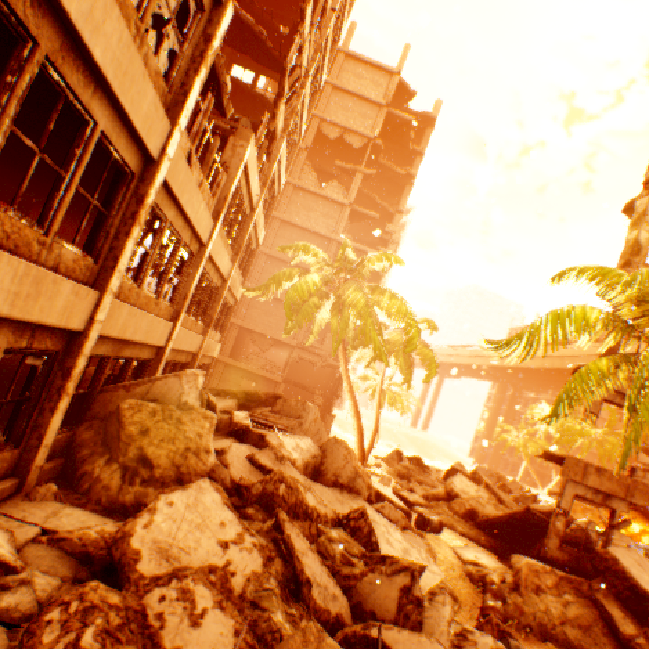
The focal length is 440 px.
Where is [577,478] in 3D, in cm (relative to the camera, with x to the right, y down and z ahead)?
(749, 458, 1322)

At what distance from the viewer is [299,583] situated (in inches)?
231

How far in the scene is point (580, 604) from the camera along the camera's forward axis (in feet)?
37.0

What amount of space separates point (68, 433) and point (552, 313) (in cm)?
981

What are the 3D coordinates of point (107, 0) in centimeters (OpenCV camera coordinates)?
(-232, -344, 475)

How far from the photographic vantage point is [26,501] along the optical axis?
20.9 feet

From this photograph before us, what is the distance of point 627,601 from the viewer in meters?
11.1

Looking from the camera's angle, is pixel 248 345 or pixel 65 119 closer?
pixel 65 119

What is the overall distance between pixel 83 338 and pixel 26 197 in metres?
12.5

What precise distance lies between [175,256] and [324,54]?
15737 mm

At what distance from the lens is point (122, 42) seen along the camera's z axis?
17.3 feet

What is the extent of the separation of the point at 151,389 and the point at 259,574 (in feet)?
14.7

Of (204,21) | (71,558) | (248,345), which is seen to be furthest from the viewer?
(248,345)

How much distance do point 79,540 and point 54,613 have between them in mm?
1589

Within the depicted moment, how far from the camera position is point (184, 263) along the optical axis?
12.0 m

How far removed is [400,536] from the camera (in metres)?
10.9

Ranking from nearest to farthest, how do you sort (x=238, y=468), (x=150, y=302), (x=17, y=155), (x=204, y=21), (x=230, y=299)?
1. (x=204, y=21)
2. (x=238, y=468)
3. (x=150, y=302)
4. (x=17, y=155)
5. (x=230, y=299)

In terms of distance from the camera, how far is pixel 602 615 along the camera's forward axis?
10993 mm

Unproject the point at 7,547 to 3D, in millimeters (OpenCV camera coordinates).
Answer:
(-3703, 2601, 4995)

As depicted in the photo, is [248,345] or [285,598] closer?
[285,598]

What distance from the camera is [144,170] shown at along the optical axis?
727 centimetres

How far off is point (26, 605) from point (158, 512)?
1640mm
